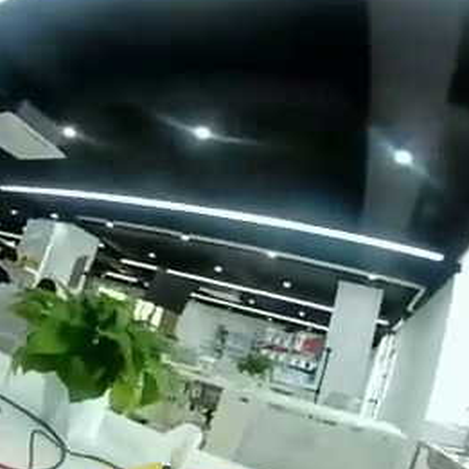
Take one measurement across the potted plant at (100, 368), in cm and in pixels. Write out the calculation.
Physical size ~ 26.3 cm
Edges: (52, 293), (126, 410)
Size in the image = sqrt((126 - 52)**2 + (410 - 293)**2) = 138 px
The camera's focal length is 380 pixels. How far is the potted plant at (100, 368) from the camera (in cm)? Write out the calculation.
Depth = focal length * physical size / size in the image = 380 * 26.3 / 138 = 72.4 cm
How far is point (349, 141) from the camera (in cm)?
266.8
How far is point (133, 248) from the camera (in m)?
5.05
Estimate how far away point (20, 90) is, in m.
3.10
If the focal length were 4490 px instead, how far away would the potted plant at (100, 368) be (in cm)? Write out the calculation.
Depth = focal length * physical size / size in the image = 4490 * 26.3 / 138 = 855.7 cm
